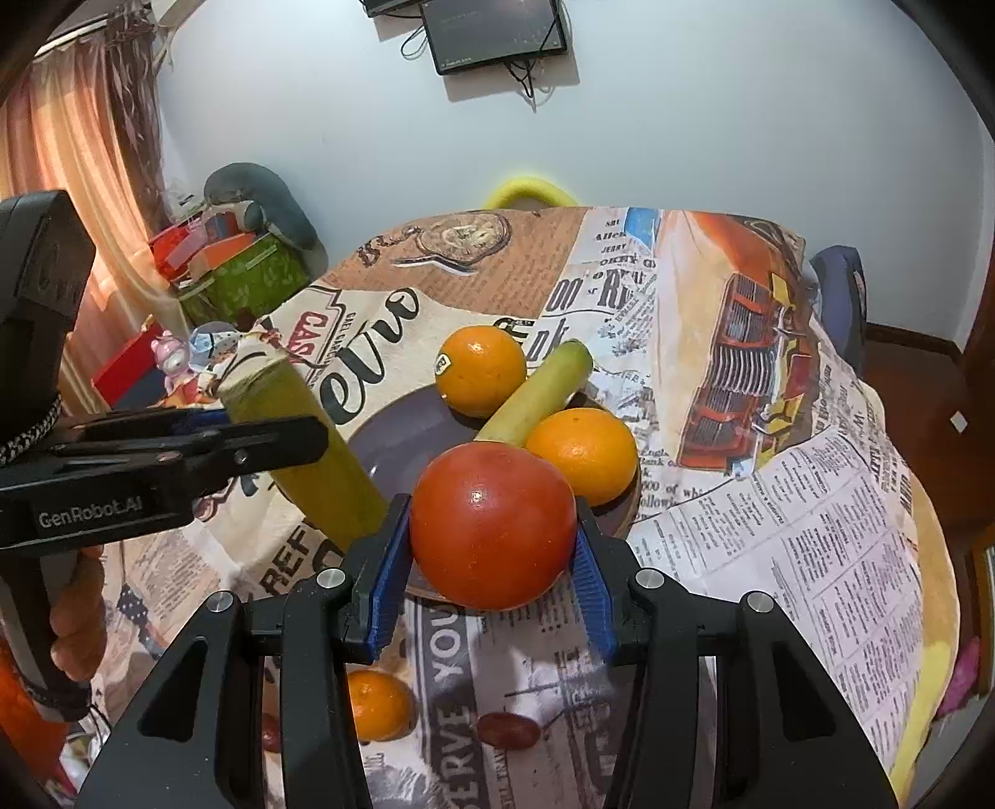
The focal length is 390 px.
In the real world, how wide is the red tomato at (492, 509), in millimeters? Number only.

45

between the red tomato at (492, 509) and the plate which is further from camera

plate

